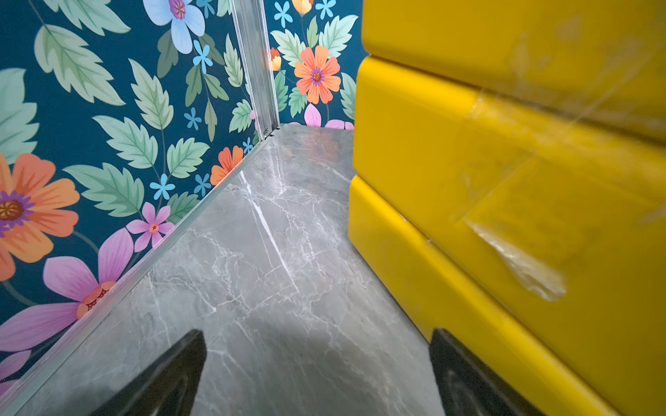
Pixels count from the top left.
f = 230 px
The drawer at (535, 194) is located 9.2 cm from the end effector's fingertips.
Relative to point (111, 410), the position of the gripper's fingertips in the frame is higher.
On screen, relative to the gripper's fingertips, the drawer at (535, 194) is higher.
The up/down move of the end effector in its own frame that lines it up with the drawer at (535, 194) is 5.7 cm up.
